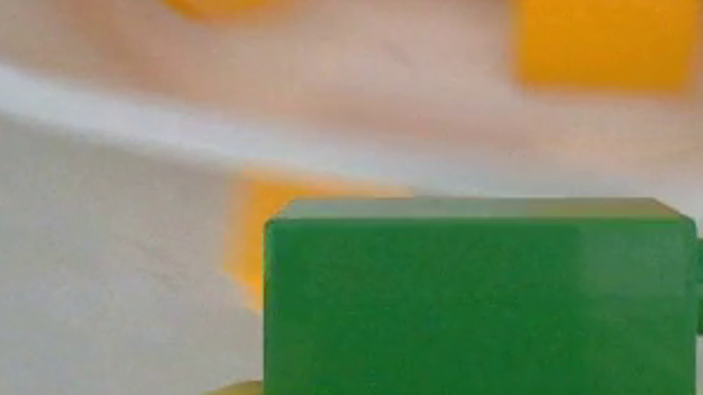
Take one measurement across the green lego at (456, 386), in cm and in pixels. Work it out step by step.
Real size ≈ 3.8 cm
Opposite edges: (264, 386), (694, 386)
Size in pixels = 694 - 264 = 430 px
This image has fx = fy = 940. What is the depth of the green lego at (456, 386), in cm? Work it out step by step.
Distance = focal length · real size / size in pixels = 940 · 3.8 / 430 = 8.3 cm
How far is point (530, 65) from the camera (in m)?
0.163
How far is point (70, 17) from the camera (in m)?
0.167
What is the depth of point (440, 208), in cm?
8.9
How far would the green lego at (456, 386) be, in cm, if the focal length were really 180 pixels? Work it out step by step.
Distance = focal length · real size / size in pixels = 180 · 3.8 / 430 = 1.6 cm
